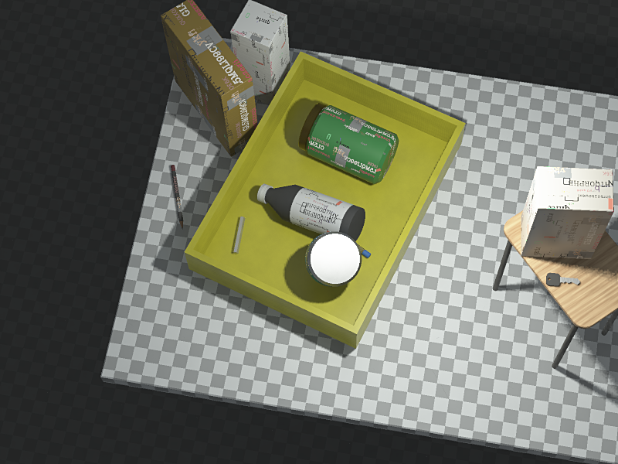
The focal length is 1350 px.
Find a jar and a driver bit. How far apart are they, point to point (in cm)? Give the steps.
Jar: pixel (348, 142), depth: about 215.5 cm
Driver bit: pixel (239, 235), depth: about 218.0 cm
Difference across the image: about 23.1 cm
Depth difference = 218.0 - 215.5 = 2.5 cm
Distance = sqrt(difference across the image^2 + depth difference^2) = sqrt(23.1^2 + 2.5^2) = 23.2 cm
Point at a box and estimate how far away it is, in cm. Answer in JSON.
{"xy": [566, 212], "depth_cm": 176.1}
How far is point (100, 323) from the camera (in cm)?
285.7
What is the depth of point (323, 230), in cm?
213.0
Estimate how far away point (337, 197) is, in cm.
221.2
